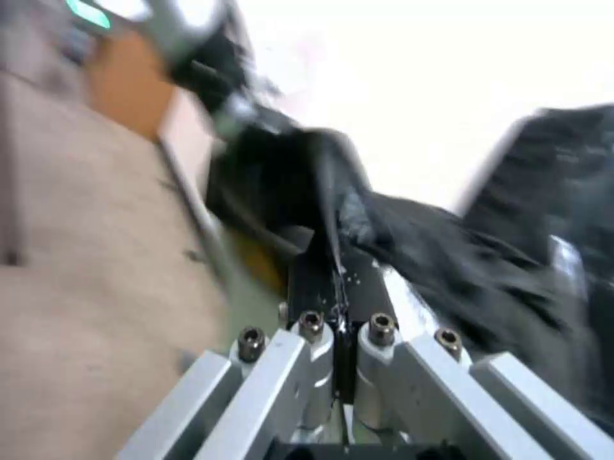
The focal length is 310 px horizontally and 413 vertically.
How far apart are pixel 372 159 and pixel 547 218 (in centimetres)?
36.9

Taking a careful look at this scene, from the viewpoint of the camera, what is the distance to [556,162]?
45.6cm

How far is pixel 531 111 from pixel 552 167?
109 millimetres

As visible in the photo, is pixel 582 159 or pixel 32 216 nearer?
pixel 582 159

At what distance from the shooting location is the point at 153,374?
2.107 feet

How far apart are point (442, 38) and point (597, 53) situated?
0.27m

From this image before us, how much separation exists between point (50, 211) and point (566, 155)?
1096 millimetres

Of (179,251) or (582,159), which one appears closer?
(582,159)

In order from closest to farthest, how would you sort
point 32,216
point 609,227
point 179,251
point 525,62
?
point 609,227, point 525,62, point 32,216, point 179,251

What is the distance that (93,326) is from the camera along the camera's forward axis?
63.6 centimetres

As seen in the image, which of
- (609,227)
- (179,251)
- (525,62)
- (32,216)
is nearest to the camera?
(609,227)

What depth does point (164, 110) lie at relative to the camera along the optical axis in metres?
1.57

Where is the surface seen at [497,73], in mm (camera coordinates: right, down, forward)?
(357, -223, 574)

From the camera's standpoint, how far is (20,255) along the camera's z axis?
649mm

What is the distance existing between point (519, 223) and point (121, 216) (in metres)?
1.03

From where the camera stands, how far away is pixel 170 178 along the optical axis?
138.3cm

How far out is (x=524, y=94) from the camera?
21.13 inches

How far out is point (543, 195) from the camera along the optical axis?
1.498 ft

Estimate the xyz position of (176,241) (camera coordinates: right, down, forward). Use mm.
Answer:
(-442, 24, 1053)

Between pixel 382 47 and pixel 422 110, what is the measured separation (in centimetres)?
19.2

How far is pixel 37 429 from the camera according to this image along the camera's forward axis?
1.510 ft

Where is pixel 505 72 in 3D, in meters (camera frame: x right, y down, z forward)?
(0.365, -0.220, 0.564)

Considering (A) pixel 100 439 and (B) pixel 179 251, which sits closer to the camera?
(A) pixel 100 439
